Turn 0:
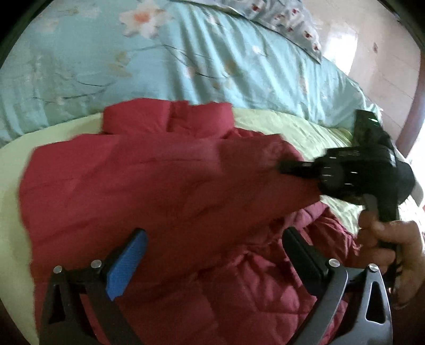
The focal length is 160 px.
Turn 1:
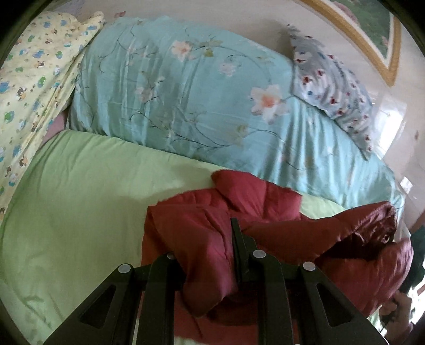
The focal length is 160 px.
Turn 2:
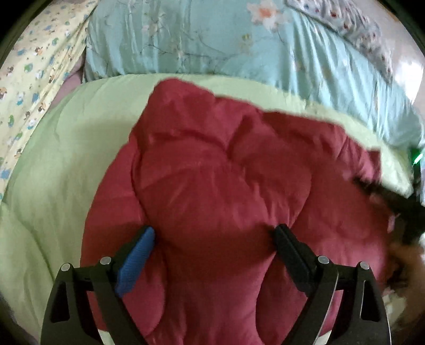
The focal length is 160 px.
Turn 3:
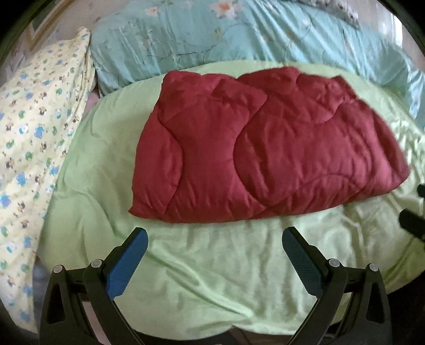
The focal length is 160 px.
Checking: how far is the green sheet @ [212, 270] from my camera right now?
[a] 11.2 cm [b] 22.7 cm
[b] 22.7 cm
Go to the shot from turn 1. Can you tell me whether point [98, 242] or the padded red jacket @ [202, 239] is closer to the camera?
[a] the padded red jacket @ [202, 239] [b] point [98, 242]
[a] the padded red jacket @ [202, 239]
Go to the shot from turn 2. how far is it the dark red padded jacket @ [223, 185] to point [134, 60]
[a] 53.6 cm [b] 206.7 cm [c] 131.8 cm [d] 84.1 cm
[a] 53.6 cm
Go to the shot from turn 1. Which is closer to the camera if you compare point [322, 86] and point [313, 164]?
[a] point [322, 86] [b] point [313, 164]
[a] point [322, 86]
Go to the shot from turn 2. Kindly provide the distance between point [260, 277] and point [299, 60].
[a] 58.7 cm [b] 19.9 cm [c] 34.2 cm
[a] 58.7 cm
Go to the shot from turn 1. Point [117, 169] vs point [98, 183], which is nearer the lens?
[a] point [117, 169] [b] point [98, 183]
[b] point [98, 183]
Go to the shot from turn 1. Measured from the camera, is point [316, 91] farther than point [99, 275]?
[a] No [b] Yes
[b] Yes
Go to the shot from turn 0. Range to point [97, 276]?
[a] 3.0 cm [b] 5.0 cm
[b] 5.0 cm
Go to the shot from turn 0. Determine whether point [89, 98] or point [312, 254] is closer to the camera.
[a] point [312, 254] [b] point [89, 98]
[a] point [312, 254]
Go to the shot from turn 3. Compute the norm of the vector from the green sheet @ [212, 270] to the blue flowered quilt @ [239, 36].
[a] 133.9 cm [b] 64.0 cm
[b] 64.0 cm
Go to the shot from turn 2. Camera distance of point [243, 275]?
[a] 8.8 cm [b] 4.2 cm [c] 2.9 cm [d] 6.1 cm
[a] 8.8 cm
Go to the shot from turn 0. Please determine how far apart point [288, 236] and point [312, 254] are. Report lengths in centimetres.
2.4 cm.
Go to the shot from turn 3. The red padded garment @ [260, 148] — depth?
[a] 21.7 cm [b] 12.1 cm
[a] 21.7 cm
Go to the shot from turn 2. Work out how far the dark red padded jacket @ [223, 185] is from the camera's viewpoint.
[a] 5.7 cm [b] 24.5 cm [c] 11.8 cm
[c] 11.8 cm
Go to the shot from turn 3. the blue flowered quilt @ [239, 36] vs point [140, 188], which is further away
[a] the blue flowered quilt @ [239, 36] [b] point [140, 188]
[a] the blue flowered quilt @ [239, 36]
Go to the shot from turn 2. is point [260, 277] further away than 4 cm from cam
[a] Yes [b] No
[a] Yes
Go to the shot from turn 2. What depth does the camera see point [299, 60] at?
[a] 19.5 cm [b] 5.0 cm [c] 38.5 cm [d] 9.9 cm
[c] 38.5 cm
